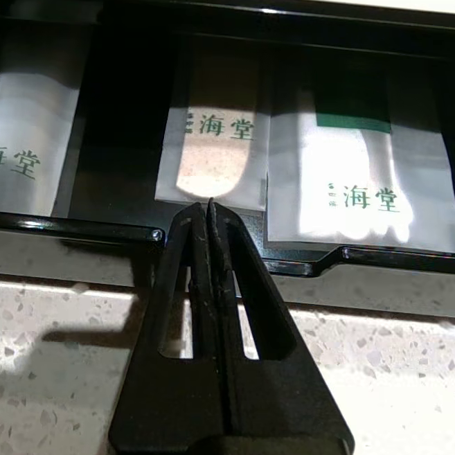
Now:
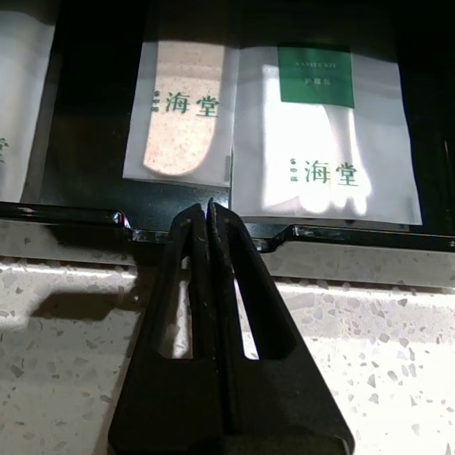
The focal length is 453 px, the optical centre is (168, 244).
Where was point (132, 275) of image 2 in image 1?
hidden
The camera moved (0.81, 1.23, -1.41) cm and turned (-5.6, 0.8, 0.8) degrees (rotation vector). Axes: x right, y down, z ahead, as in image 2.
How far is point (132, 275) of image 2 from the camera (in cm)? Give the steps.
Same point in image 1: hidden, so can't triangulate
Depth ~ 16.9 cm
